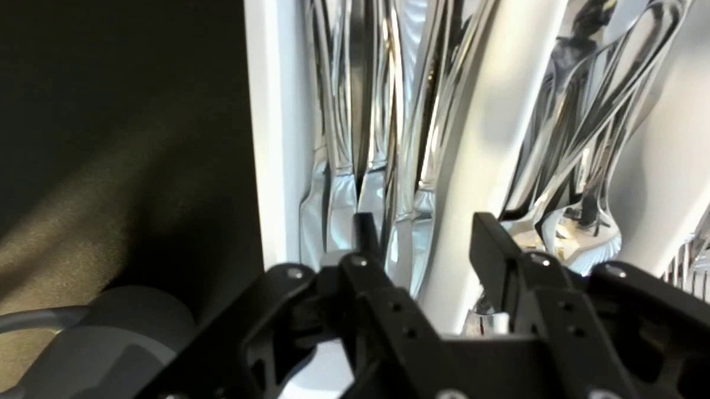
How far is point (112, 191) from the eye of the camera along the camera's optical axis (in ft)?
0.714

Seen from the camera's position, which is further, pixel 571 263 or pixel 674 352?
pixel 571 263

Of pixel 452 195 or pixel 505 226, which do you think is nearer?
pixel 452 195

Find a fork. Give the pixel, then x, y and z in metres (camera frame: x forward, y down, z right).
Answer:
[697, 284], at (0.259, 0.050, 0.201)

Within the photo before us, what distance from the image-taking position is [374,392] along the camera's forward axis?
0.082 metres

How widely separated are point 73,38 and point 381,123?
13.1 cm

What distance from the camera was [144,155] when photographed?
20.7 centimetres

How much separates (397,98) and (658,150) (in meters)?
0.123

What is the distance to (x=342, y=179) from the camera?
20.1 cm

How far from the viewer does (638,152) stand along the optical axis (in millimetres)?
207

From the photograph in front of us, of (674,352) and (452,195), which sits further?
(452,195)

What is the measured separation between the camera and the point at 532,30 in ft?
0.487

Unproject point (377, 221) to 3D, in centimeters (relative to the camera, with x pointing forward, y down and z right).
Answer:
(21.7, 1.1, 1.1)

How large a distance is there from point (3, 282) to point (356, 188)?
0.215 meters

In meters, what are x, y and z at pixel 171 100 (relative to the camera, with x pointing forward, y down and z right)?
(0.193, -0.044, -0.082)

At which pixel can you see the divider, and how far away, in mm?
(493, 117), 170 mm

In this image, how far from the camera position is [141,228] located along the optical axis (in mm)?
232

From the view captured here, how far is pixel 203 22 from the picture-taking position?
0.175 metres

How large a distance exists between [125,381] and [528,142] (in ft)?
0.730
